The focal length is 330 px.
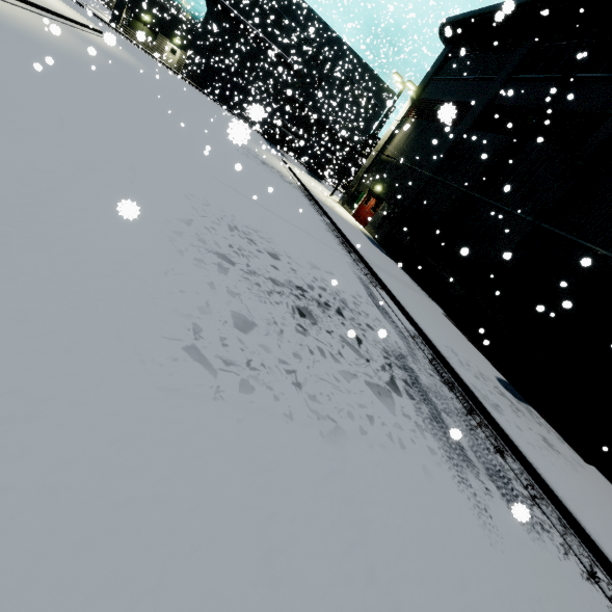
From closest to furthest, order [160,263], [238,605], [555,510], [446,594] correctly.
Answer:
[238,605]
[446,594]
[160,263]
[555,510]

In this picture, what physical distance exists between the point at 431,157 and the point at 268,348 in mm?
20105

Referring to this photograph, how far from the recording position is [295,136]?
36912 millimetres

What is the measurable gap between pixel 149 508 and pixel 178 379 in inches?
46.2

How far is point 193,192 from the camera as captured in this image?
793 centimetres

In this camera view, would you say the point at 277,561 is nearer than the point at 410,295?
Yes

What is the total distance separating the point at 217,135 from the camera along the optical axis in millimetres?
18565

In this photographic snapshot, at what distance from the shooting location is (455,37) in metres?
22.7

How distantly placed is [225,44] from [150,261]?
48303 millimetres

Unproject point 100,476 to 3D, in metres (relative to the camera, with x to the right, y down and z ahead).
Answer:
(-1.31, 1.09, 2.16)

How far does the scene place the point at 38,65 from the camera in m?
7.01

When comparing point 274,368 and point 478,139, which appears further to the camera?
point 478,139

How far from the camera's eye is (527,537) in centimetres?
452

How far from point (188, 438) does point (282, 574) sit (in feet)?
3.88

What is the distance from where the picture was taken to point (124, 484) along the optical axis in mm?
2202

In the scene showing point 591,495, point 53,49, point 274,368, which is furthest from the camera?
point 53,49

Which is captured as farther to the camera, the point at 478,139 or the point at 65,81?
the point at 478,139

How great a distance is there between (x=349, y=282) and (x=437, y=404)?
4.59m

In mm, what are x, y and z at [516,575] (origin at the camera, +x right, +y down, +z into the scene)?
(2410, 3070, 3757)

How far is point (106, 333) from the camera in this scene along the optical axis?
10.2 feet

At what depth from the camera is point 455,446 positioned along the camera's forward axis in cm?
546

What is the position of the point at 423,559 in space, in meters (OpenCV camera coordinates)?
(1.12, 2.41, 3.15)

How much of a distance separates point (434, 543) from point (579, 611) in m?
2.34
